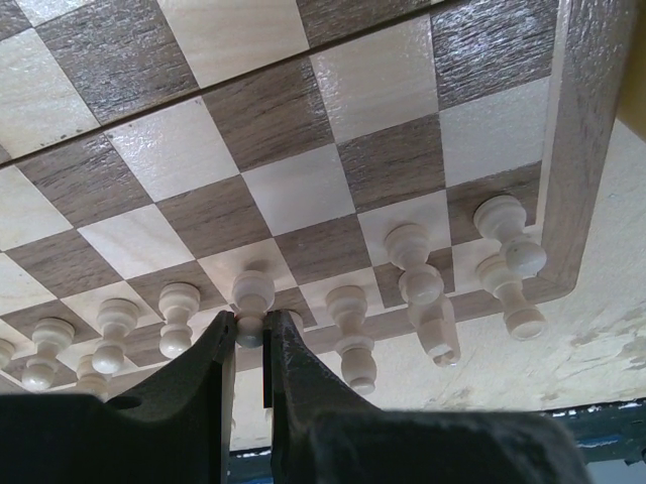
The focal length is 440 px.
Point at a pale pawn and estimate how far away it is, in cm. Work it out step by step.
Pixel: (499, 216)
Edges: (488, 200), (536, 273)
Size in pixels = sqrt((536 - 488)**2 + (273 - 200)**2) = 87 px
Real size ~ 2.9 cm
Depth = focal length * real size / size in pixels = 440 * 2.9 / 87 = 14.7 cm
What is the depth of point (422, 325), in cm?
15.7
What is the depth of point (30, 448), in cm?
3.1
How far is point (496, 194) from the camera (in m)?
0.148
